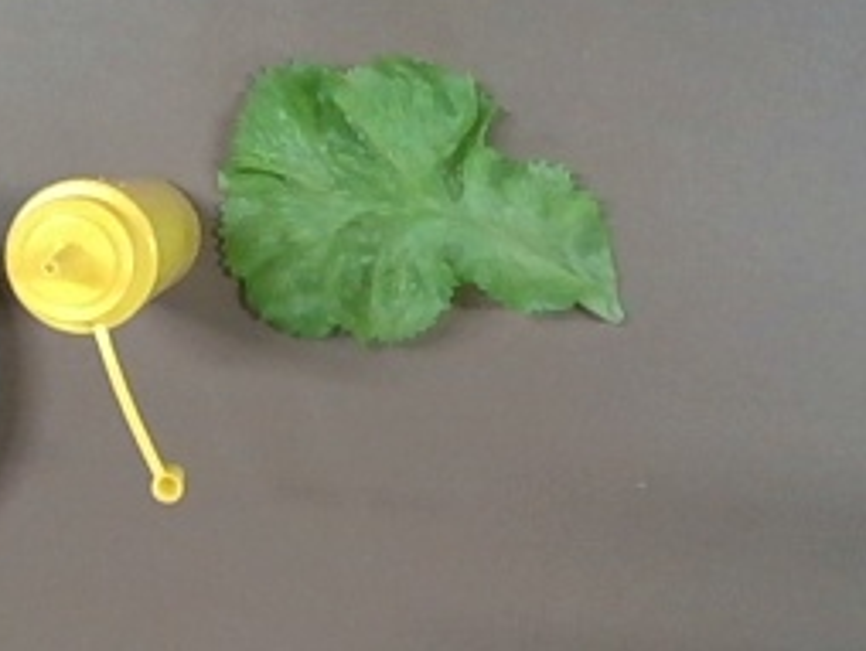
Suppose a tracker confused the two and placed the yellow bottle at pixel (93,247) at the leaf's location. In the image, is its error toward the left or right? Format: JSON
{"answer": "right"}
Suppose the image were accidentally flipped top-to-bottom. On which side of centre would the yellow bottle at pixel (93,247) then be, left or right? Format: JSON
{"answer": "left"}
